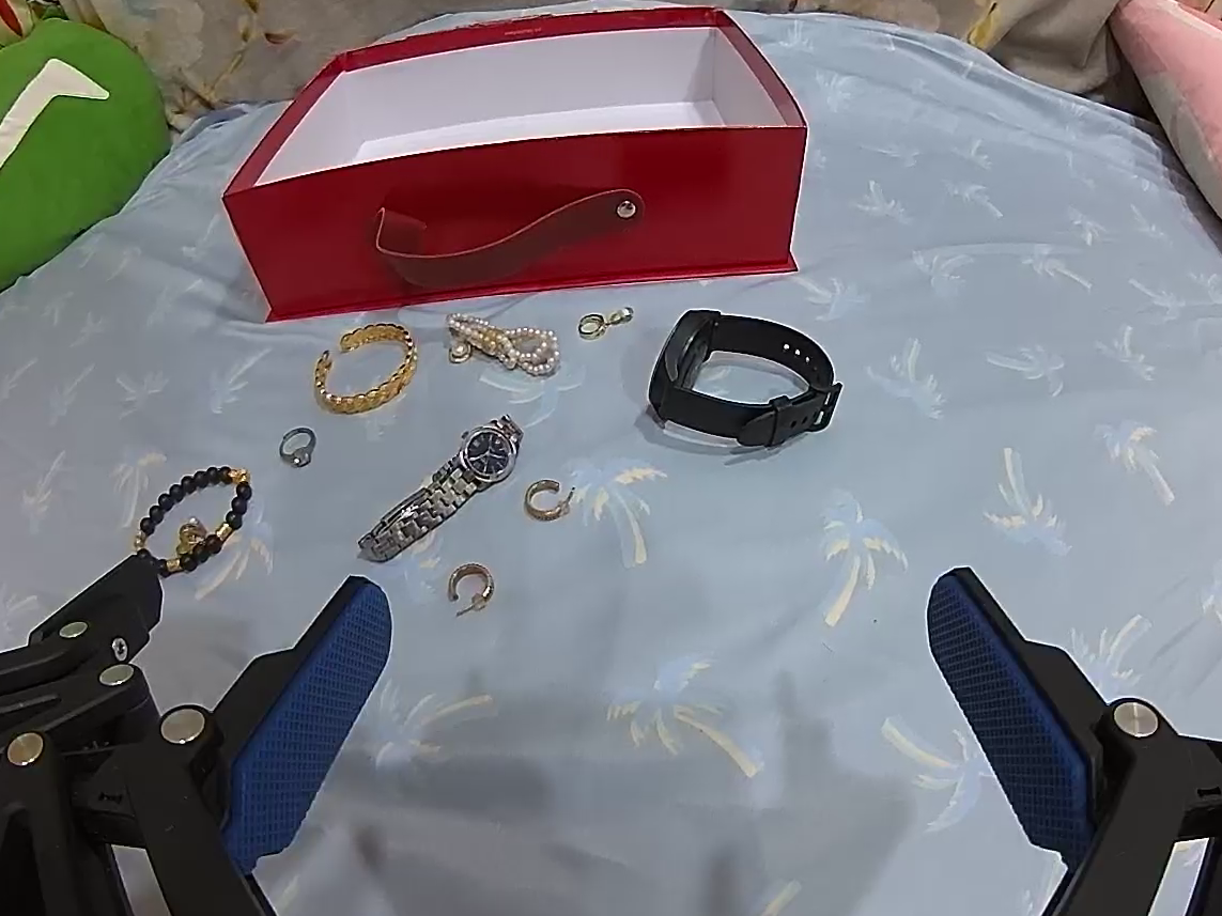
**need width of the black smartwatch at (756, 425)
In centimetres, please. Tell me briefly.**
Measured across, the black smartwatch at (756, 425) comes to 8.1cm.

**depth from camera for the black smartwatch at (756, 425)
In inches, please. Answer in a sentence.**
The z-distance from the camera to the black smartwatch at (756, 425) is 10.8in.

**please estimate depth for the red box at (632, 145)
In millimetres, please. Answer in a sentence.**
From the viewpoint of this photo, the red box at (632, 145) is 315mm away.

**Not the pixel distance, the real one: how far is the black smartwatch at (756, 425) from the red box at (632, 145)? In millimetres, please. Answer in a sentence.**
Measured in 3D, the distance from the black smartwatch at (756, 425) to the red box at (632, 145) is 153mm.

